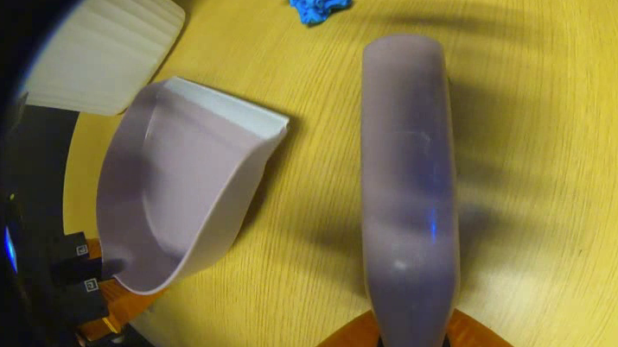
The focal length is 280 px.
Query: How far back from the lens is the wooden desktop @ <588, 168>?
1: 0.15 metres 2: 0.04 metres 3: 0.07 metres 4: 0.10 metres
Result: 4: 0.10 metres
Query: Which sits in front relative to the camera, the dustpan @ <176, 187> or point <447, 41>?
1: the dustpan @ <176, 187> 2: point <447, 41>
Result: 2: point <447, 41>
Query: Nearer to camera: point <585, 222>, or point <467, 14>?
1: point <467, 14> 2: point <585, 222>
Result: 2: point <585, 222>
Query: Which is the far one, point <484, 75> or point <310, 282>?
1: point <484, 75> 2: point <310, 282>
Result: 2: point <310, 282>
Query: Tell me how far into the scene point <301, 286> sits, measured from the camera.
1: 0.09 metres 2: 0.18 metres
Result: 2: 0.18 metres
